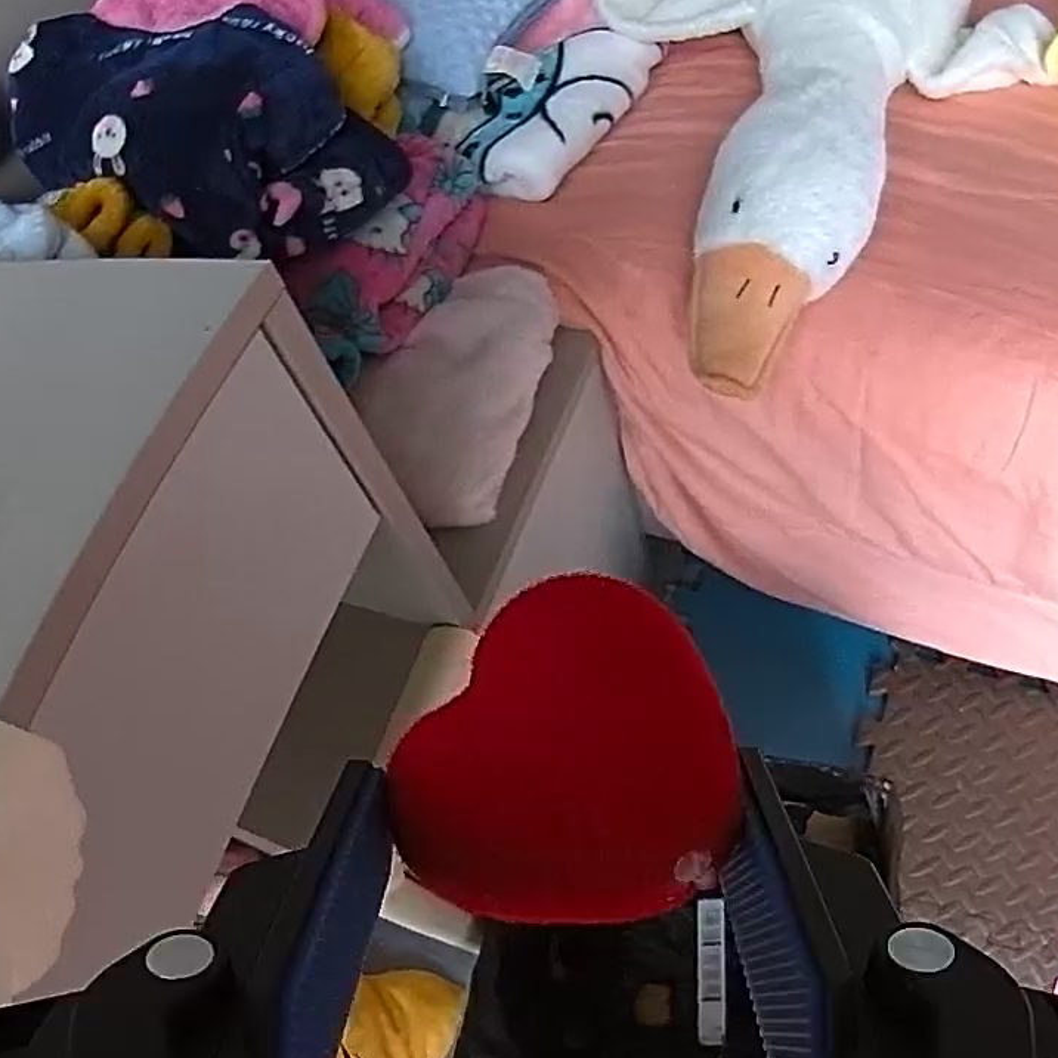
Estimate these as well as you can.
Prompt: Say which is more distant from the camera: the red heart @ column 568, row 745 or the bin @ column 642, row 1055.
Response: The bin sits farther back.

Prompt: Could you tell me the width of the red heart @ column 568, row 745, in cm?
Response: I'd estimate 3.9 cm.

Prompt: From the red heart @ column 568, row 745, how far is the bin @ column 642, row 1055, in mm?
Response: About 817 mm.

